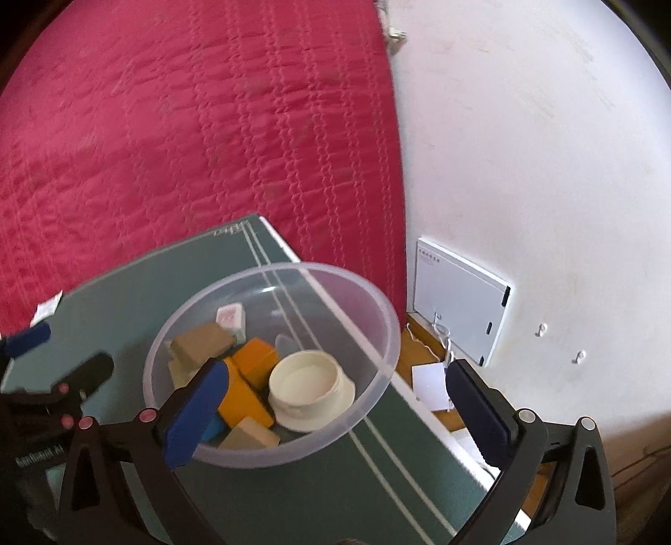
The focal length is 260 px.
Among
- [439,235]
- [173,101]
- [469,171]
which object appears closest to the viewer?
[173,101]

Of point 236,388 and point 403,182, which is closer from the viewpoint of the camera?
point 236,388

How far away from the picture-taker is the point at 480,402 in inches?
2.79

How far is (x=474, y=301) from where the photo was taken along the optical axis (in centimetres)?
71.8

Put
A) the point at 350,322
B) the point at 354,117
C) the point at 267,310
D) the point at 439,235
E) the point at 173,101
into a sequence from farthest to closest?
the point at 439,235, the point at 354,117, the point at 173,101, the point at 267,310, the point at 350,322

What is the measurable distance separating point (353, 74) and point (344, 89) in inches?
2.45

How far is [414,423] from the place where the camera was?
0.500 ft

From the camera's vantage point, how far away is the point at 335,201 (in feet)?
2.464

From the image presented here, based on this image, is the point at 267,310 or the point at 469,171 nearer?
the point at 267,310

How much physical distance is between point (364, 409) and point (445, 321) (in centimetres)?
84.7

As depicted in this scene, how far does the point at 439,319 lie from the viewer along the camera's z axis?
0.907m

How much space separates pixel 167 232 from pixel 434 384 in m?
1.031

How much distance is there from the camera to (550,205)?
16.33 inches

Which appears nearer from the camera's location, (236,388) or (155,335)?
(236,388)

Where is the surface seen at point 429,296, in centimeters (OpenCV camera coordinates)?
(35.4, 8.7, 92.6)

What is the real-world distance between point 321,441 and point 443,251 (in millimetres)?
780

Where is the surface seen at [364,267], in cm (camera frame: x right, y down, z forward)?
(10.0, -1.9, 89.6)

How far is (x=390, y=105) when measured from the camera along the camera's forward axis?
702mm

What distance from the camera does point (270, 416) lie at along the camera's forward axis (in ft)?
0.519

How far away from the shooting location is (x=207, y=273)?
15.11 inches

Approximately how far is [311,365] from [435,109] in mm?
759

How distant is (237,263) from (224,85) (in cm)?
48.8

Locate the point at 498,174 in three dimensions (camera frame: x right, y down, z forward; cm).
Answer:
(40.4, -25.0, 52.1)
